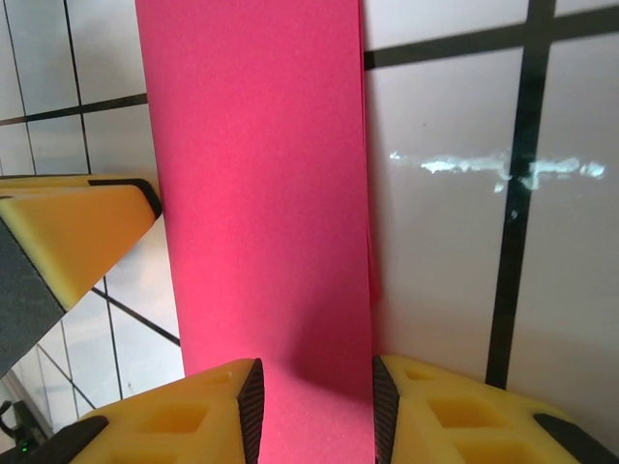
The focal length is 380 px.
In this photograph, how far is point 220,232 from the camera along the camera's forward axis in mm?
125

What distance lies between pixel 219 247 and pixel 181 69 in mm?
60

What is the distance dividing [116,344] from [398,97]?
20.8cm

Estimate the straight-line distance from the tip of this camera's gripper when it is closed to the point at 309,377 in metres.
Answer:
0.02

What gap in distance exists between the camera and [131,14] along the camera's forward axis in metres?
0.14

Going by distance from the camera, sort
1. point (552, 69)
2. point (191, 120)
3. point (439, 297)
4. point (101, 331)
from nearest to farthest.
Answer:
1. point (552, 69)
2. point (439, 297)
3. point (191, 120)
4. point (101, 331)

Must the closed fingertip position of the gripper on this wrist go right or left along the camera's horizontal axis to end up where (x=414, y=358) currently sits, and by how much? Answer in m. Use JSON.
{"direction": "right", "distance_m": 0.022}

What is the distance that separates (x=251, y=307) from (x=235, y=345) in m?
0.02

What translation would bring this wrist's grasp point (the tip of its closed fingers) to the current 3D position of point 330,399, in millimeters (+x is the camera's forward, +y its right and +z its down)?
(12, 4, 11)

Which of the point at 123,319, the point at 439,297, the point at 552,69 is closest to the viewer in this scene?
the point at 552,69

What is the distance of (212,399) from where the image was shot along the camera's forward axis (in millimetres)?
69

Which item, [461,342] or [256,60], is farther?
[256,60]

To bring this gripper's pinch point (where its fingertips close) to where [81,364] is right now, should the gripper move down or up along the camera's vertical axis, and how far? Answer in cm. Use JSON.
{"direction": "down", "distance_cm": 5.8}

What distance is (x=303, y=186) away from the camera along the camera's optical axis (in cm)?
9.8

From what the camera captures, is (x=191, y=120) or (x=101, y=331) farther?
(x=101, y=331)

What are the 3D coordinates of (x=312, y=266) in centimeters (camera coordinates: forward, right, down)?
(10.1, 0.1, 0.8)

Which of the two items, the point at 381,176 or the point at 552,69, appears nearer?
the point at 552,69

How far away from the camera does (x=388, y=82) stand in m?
0.08

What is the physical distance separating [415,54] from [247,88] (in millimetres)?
49

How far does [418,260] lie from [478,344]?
0.02 meters

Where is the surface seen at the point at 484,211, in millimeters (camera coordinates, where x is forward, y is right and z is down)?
(72, 33, -5)

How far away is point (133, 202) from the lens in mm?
128

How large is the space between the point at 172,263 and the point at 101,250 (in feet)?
0.12

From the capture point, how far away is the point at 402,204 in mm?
83

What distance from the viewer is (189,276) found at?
144 mm

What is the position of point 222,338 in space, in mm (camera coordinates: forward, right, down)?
(136, -31, 37)

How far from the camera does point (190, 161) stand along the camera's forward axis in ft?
0.43
